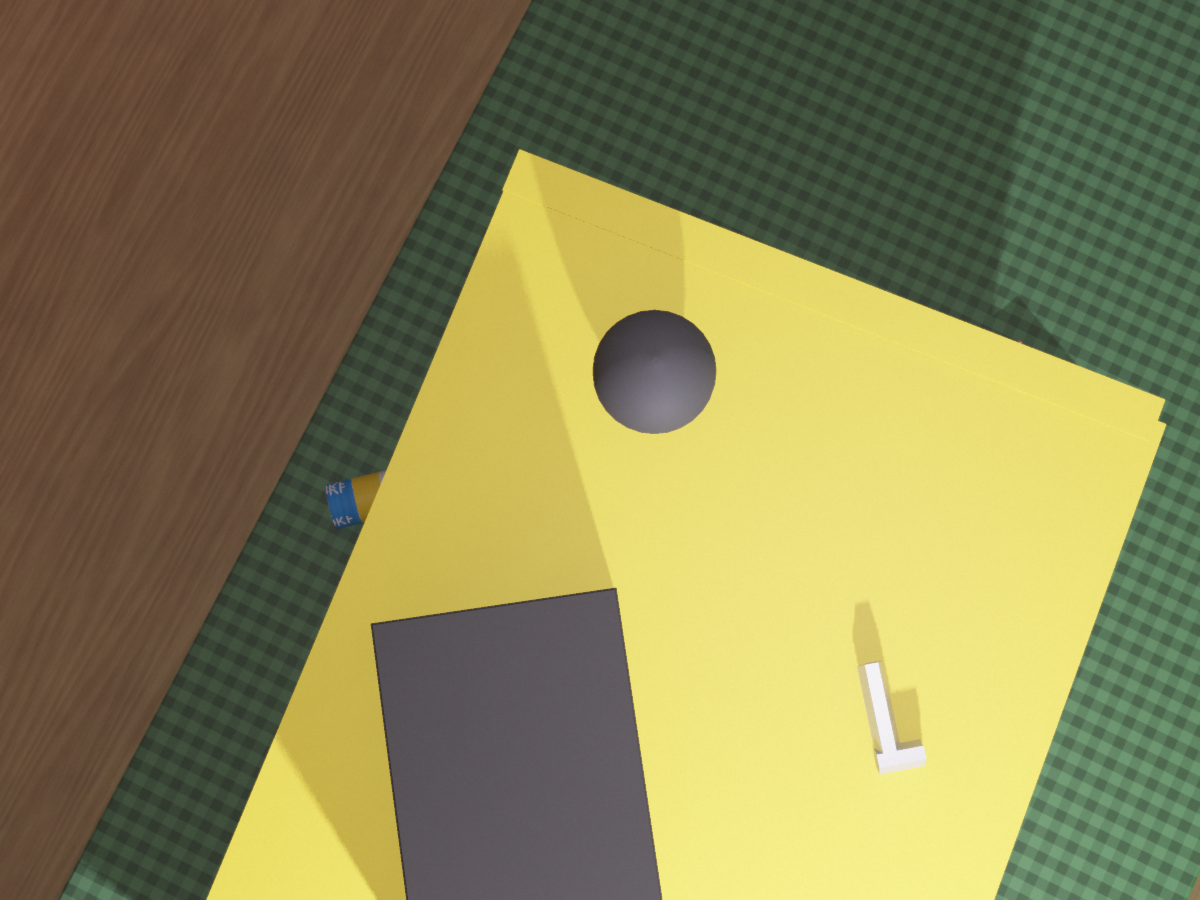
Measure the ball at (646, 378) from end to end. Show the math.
True size ≈ 4.3 cm
Endpoints: (610, 415), (697, 328)
Apparent size = √((697 - 610)² + (415 - 328)²) = 123 px
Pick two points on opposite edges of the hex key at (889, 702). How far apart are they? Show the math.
True size ≈ 3.9 cm
Endpoints: (881, 661), (902, 769)
Apparent size = √((902 - 881)² + (769 - 661)²) = 110 px
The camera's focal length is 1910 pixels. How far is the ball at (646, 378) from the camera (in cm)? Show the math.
Depth = focal length × true size / apparent size = 1910 × 4.3 / 123 = 66.8 cm
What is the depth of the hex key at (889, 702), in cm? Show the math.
Depth = focal length × true size / apparent size = 1910 × 3.9 / 110 = 67.7 cm
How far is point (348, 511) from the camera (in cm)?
106.7
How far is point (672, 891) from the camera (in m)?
0.675
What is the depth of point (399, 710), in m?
0.647
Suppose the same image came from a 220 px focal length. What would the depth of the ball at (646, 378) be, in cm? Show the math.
Depth = focal length × true size / apparent size = 220 × 4.3 / 123 = 7.7 cm
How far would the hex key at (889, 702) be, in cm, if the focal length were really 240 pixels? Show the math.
Depth = focal length × true size / apparent size = 240 × 3.9 / 110 = 8.5 cm
